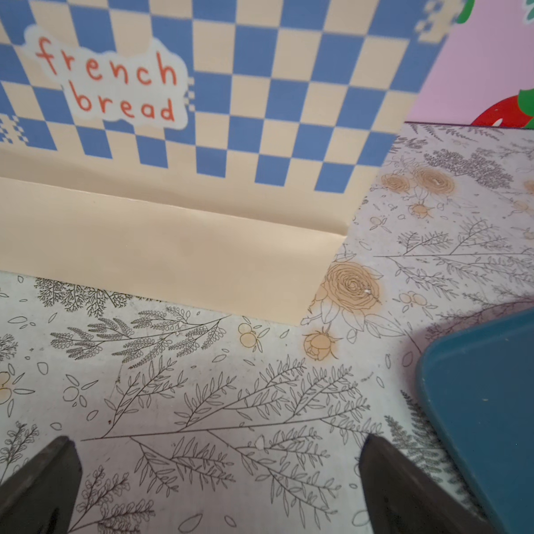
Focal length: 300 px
(1) What up/down adjustment of the end effector, in its own frame, centers it on the paper bag at (140, 147) in metres? Digits only. Use signs: + is down.
Solution: -0.08
(2) How far must the arm move sideways so the gripper is aligned with the paper bag at (140, 147) in metres? Digits only. Positive means right.
Solution: -0.03
